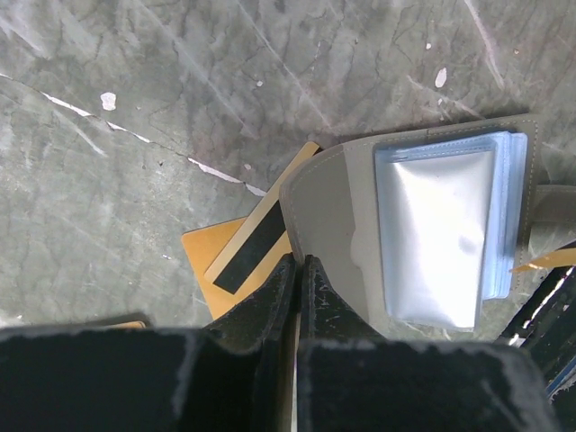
Camera distance of the spot at pixel <454, 85>?
The camera is 6.8 in from the spot at pixel <454, 85>.
Let me know the depth of the spot at pixel <508, 56>.
Estimated at 6.7 in.
How far does the camera sit from the spot at pixel <393, 75>?
Looks like 6.7 in.
Can you estimate how far the spot at pixel <121, 150> is from the spot at pixel <454, 85>?
My estimate is 5.9 in.
